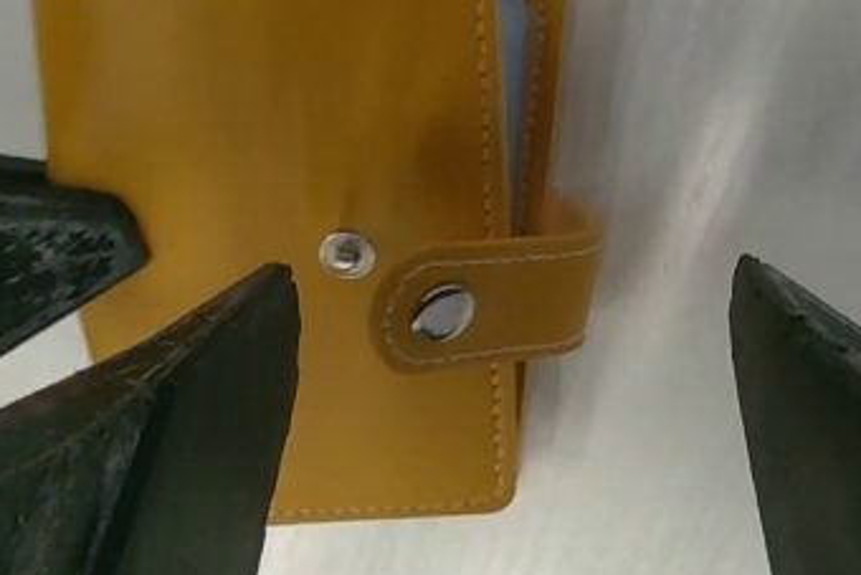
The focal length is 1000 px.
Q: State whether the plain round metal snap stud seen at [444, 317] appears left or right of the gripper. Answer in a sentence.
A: To bring the tool in line with the plain round metal snap stud seen at [444, 317], nudge it left.
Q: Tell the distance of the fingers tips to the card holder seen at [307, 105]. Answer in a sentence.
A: The card holder seen at [307, 105] is located 4.2 centimetres from the end effector's fingertips.
